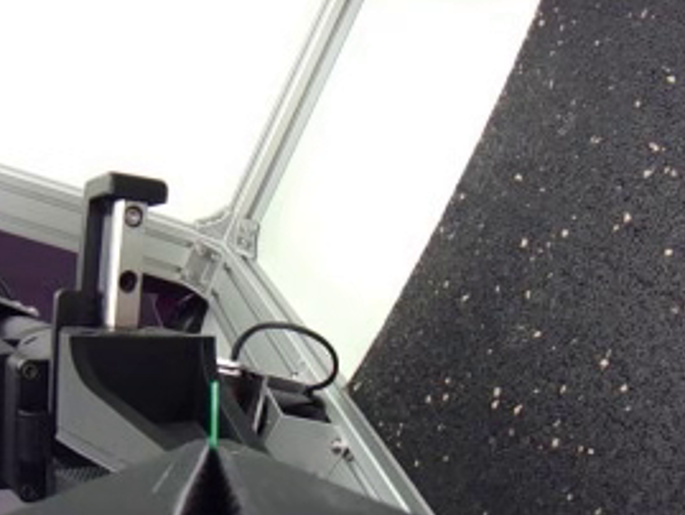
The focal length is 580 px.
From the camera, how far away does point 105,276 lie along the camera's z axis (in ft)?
0.537

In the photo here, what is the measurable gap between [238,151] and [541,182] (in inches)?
19.43

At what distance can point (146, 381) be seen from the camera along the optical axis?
151mm

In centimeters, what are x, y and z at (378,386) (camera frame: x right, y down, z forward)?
(3.2, 10.9, 48.7)

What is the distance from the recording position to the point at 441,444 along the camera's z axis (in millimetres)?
409

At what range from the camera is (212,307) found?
30.13 inches

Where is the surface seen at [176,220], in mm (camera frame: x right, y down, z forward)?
(-230, -53, 787)

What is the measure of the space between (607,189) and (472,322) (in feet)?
0.459

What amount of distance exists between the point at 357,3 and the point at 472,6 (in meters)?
0.241

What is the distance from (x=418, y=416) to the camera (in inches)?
17.25

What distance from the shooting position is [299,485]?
7.2 cm

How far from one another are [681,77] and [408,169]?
0.291 metres

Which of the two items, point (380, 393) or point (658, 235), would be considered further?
point (380, 393)

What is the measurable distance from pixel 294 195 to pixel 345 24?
0.247 meters

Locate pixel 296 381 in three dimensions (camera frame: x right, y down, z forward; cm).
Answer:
(-3.9, 10.9, 50.5)

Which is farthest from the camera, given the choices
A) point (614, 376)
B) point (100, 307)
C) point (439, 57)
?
point (439, 57)

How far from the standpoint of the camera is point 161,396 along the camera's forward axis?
15.4 centimetres

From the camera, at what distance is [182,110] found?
2.426 feet

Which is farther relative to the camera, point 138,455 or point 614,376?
point 614,376

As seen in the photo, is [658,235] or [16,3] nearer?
[658,235]

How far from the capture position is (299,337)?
595mm

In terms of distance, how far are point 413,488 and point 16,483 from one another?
0.322 metres

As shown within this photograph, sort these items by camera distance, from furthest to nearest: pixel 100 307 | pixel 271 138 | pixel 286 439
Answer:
pixel 271 138 > pixel 286 439 > pixel 100 307
